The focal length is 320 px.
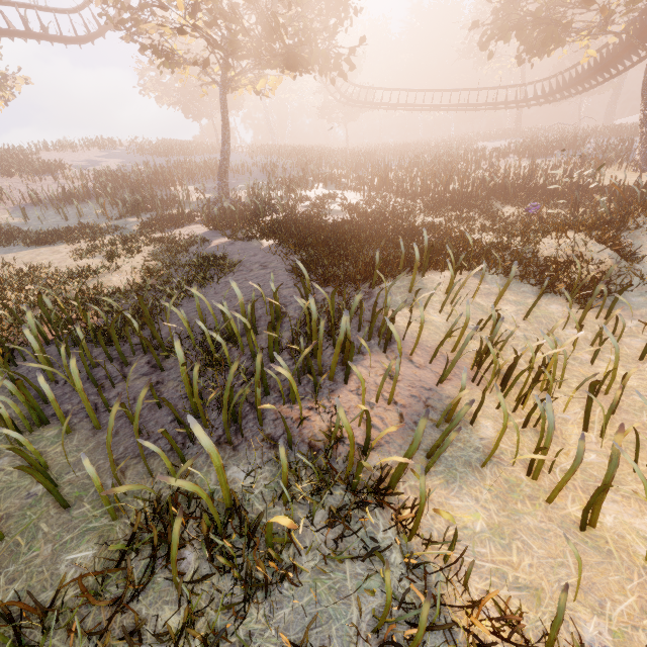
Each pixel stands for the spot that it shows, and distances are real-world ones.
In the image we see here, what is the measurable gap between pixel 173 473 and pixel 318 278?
18.2 ft

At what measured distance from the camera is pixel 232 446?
3.68 m

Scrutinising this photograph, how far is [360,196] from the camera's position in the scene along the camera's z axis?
19.1 metres

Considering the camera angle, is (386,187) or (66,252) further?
(386,187)

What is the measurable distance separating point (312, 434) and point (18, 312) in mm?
8639

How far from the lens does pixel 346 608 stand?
2.48 metres

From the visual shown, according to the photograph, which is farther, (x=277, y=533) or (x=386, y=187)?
(x=386, y=187)

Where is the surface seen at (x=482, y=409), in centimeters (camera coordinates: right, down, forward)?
(231, 125, 468)

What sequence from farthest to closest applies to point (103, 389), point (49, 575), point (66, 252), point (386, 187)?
point (386, 187)
point (66, 252)
point (103, 389)
point (49, 575)

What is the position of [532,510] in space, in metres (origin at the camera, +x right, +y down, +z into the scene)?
(2.13, 1.91, 3.31)

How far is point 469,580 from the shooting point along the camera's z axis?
2.72m

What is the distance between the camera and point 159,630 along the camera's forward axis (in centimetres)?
228

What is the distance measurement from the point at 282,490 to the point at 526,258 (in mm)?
8773

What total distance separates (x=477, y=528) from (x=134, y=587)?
9.70 ft

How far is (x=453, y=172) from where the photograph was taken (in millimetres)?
19609

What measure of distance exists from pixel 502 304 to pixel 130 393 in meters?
7.67

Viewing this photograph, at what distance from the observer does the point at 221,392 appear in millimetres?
4223

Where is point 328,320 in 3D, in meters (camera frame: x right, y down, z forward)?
(0.09, -0.05, 6.15)

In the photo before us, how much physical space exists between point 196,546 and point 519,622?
2556mm

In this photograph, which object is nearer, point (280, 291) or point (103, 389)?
point (103, 389)

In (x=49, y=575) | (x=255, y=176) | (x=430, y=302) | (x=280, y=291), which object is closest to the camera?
(x=49, y=575)

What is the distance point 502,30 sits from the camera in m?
18.3

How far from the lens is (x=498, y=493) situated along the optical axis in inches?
135
